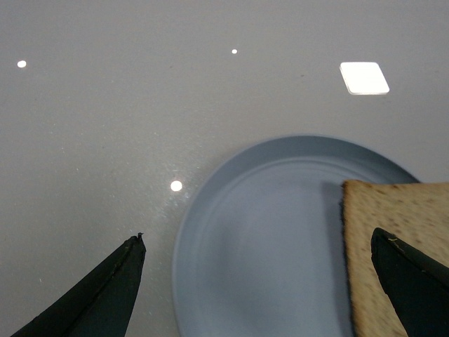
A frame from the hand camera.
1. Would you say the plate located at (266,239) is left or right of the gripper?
Right.
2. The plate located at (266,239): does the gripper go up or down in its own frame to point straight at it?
Down.
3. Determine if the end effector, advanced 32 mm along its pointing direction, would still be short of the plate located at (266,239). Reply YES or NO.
YES.
